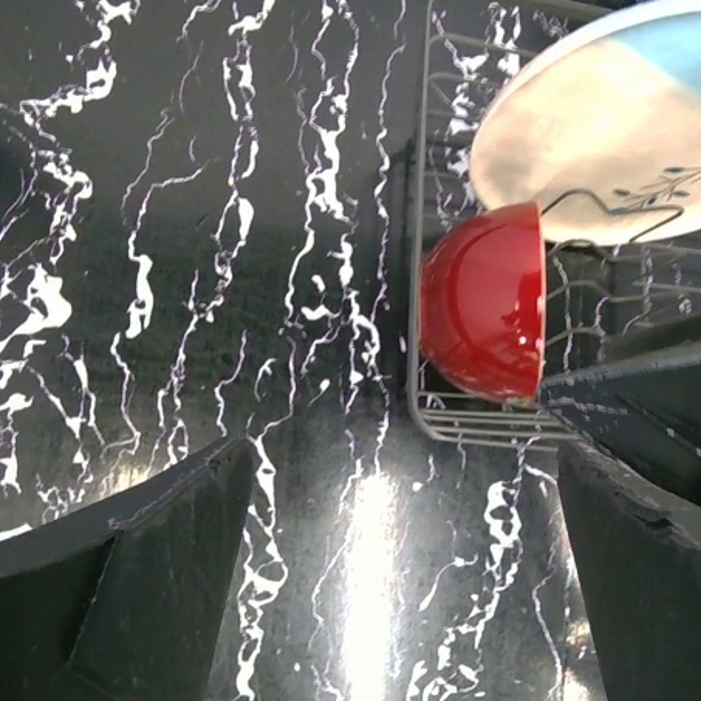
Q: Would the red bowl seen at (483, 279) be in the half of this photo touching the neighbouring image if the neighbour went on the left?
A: no
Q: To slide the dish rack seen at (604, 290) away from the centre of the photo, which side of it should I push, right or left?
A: left
